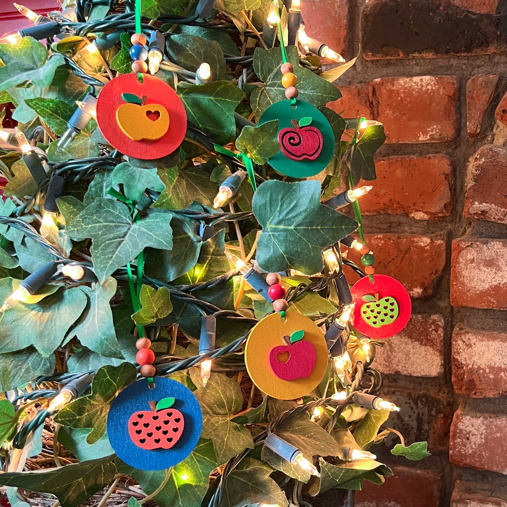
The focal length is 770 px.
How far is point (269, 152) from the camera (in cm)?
65.3
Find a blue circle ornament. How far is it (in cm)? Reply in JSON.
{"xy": [154, 424], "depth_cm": 62.6}
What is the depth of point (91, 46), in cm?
68.9
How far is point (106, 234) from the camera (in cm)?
64.1
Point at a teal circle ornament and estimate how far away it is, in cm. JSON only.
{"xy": [300, 139], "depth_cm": 67.4}
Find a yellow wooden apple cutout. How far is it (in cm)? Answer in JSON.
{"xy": [142, 119], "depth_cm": 62.3}
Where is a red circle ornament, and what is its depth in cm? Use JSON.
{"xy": [141, 116], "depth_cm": 62.3}
